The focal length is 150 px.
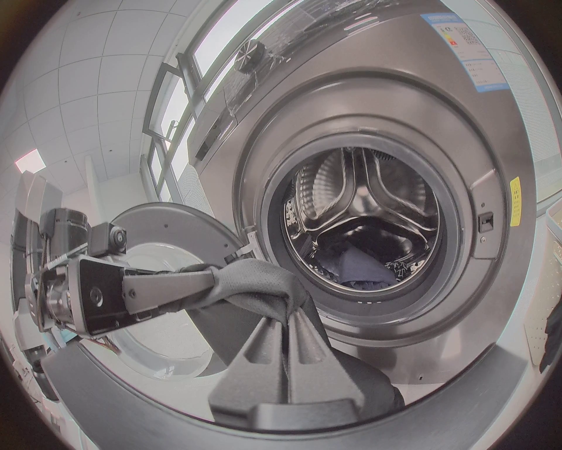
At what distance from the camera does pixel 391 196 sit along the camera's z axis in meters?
0.364

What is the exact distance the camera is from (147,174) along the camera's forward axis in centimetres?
258.8

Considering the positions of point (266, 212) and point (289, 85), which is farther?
point (266, 212)

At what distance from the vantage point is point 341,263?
0.394m

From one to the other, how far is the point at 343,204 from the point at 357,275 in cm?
22.3

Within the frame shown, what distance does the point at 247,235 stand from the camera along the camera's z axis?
0.338 metres

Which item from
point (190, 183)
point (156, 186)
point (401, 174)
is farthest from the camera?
point (156, 186)

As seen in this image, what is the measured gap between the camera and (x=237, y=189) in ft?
0.965

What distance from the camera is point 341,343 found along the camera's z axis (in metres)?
0.278

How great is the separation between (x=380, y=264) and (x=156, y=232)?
0.528 metres

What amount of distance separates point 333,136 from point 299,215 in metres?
0.424

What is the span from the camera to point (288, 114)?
0.598 feet

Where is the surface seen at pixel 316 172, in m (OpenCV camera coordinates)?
(0.118, -0.177, 0.491)

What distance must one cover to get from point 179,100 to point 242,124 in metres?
2.273

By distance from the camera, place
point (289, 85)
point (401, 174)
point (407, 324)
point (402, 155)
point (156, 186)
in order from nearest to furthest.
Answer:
point (402, 155), point (289, 85), point (407, 324), point (401, 174), point (156, 186)

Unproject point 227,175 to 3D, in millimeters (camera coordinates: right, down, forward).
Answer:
(-108, -99, 288)

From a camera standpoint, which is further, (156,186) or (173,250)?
(156,186)

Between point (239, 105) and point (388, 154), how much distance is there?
0.749ft

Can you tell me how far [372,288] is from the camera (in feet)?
0.992

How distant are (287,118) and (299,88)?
4.5 centimetres

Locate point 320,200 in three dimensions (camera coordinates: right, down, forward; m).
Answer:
(0.137, -0.086, 0.518)

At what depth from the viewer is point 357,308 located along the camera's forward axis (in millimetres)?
265

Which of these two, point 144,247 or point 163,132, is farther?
point 163,132
